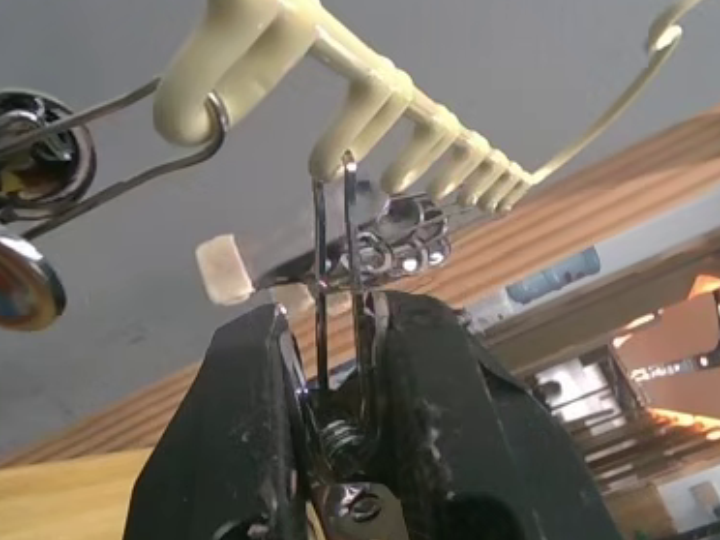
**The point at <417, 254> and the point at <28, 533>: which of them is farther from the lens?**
the point at <28, 533>

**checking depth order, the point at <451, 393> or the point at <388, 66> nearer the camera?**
the point at <451, 393>

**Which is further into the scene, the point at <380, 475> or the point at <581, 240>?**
the point at <581, 240>

